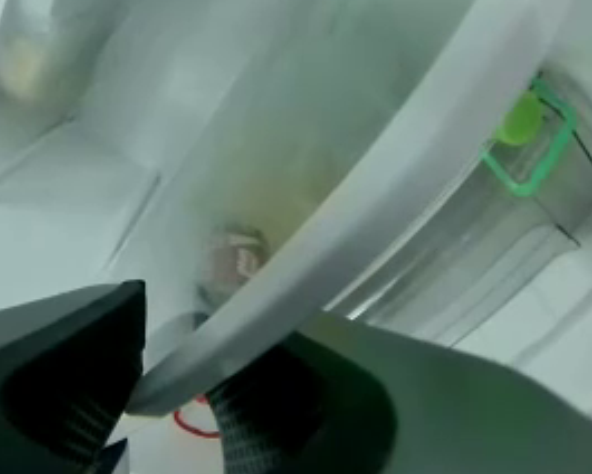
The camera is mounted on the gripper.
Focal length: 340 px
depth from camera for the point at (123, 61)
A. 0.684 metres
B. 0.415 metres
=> B.
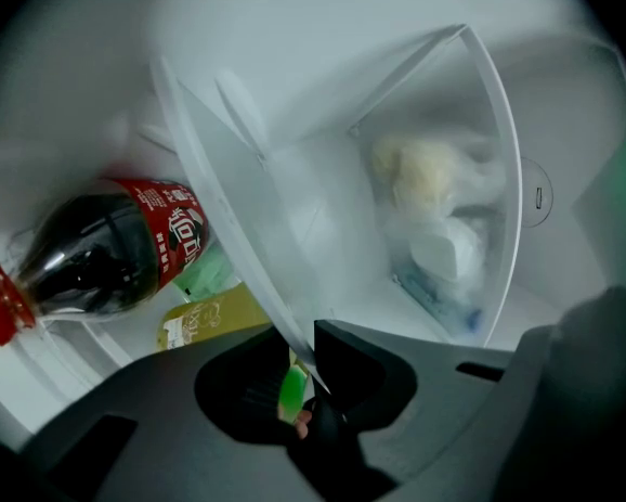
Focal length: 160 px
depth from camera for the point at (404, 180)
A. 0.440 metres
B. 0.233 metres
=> B.
